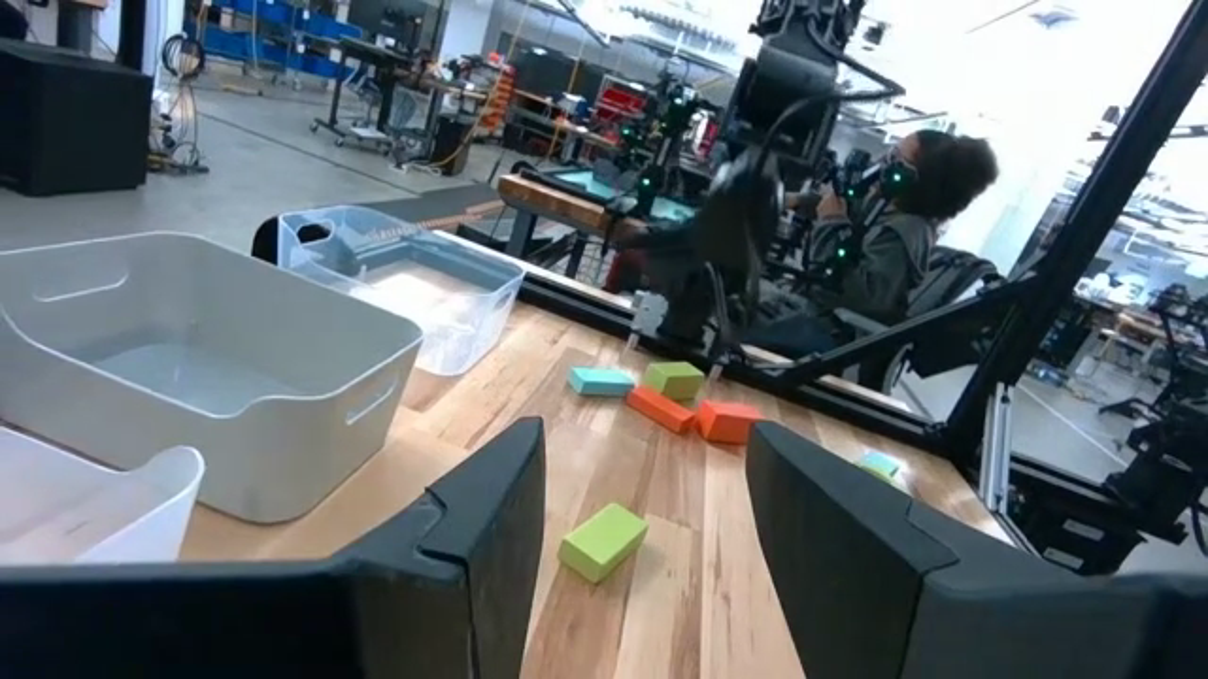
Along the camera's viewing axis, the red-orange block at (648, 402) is twenty-three inches out.
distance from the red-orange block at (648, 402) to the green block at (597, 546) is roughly nine inches
